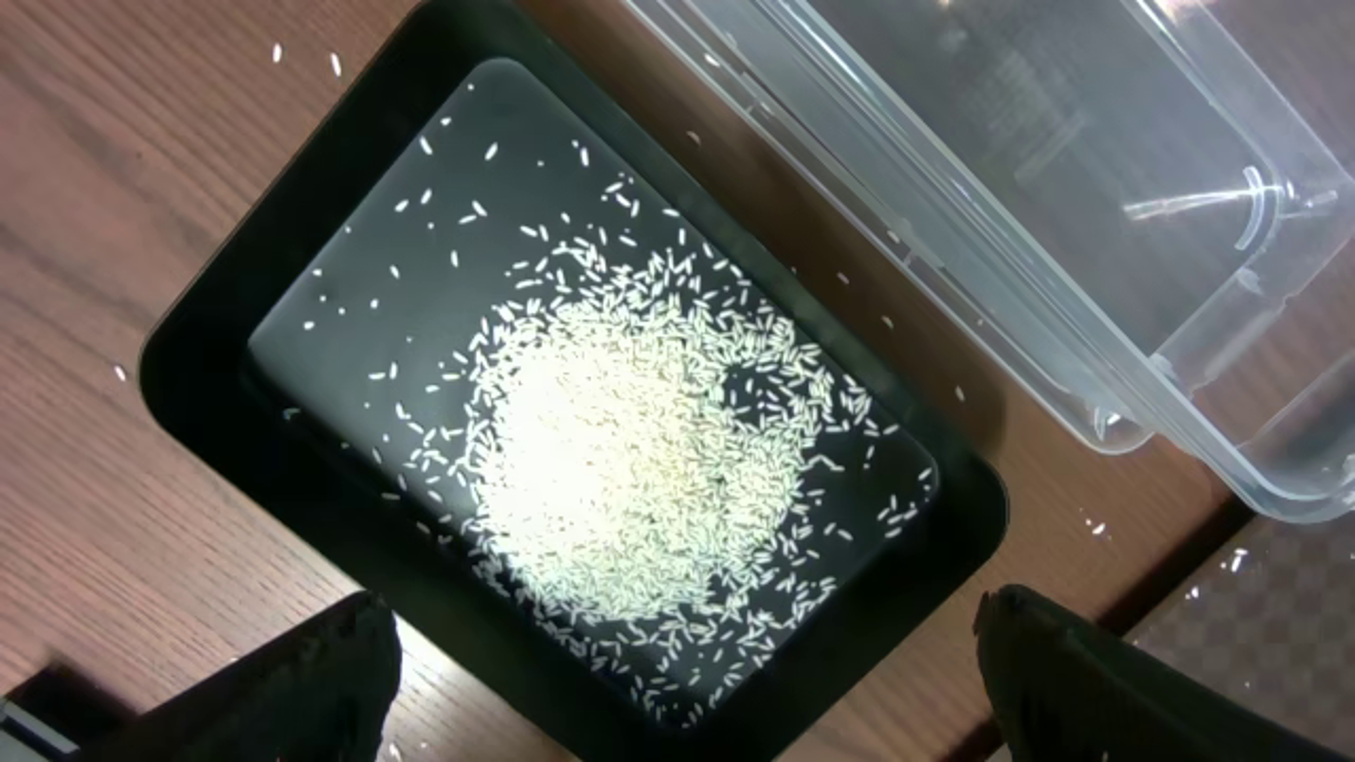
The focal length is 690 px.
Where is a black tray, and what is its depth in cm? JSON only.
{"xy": [227, 360], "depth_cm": 26.5}
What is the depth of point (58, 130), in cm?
25.7
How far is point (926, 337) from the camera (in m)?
0.276
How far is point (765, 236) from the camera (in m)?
0.267
